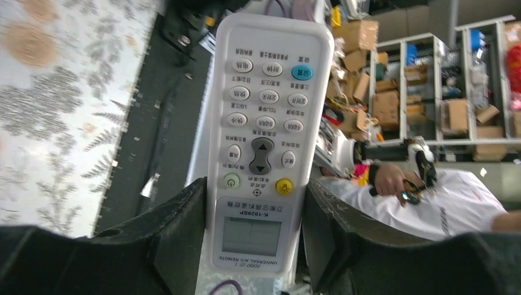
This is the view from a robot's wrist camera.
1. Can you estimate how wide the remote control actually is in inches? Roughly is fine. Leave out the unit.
2
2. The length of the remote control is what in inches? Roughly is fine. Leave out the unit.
5
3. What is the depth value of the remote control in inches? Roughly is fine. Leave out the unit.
4
